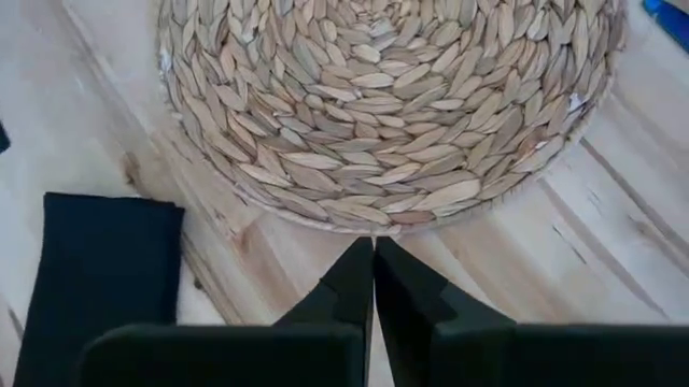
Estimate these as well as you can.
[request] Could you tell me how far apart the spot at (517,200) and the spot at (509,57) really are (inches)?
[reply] 4.2 in
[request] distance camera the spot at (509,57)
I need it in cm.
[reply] 26.0 cm
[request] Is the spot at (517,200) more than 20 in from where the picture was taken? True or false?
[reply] false
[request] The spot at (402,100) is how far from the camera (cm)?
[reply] 26.5 cm
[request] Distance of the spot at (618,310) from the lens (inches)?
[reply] 9.2 in
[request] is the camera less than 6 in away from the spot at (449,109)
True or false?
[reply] false
